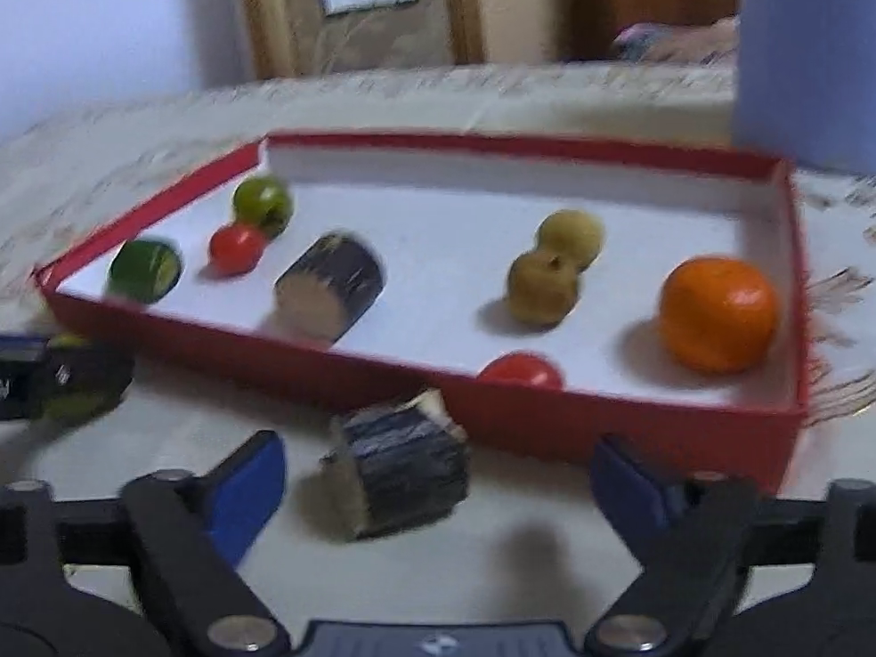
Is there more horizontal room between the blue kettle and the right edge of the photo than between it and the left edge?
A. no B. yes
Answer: A.
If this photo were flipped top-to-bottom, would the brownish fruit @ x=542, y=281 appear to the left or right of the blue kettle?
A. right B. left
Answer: B.
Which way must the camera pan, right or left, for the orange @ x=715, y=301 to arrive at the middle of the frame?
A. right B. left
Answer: A.
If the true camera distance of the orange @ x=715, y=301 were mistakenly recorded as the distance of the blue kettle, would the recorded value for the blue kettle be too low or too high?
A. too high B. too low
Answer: B.
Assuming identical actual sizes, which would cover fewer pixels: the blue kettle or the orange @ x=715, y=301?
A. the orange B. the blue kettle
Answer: B.
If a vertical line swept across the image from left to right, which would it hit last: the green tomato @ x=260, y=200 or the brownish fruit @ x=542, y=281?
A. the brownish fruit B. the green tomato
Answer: A.
